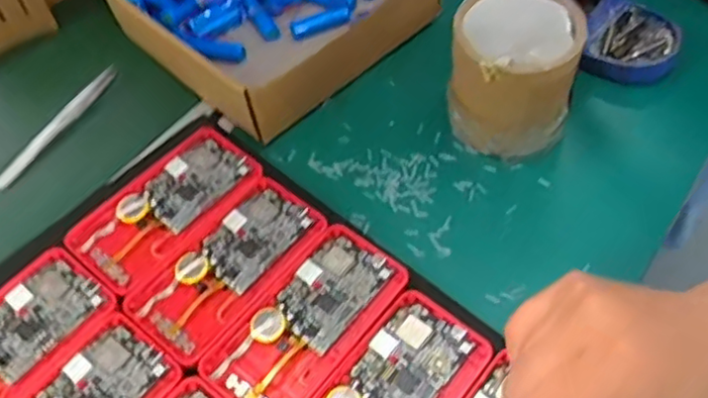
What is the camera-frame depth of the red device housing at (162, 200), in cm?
42.2
